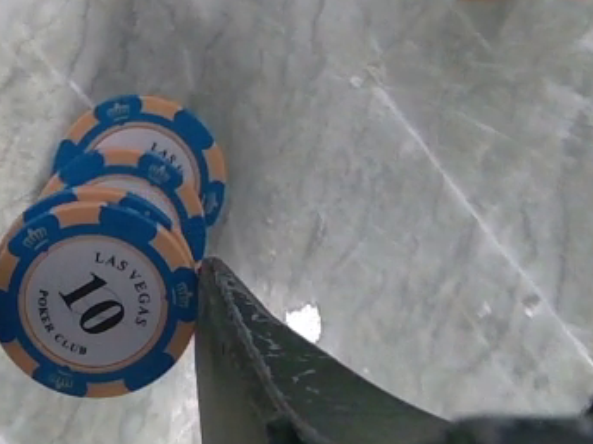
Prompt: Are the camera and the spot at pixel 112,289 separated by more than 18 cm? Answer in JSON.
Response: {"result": false}

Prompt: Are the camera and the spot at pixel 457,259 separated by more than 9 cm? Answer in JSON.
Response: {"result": true}

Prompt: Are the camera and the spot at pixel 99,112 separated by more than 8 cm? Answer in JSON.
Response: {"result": true}

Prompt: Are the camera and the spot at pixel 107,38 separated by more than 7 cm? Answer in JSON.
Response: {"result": true}

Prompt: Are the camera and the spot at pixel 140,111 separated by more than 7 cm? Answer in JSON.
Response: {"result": true}

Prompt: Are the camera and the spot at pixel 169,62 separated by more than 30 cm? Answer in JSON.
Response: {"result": false}

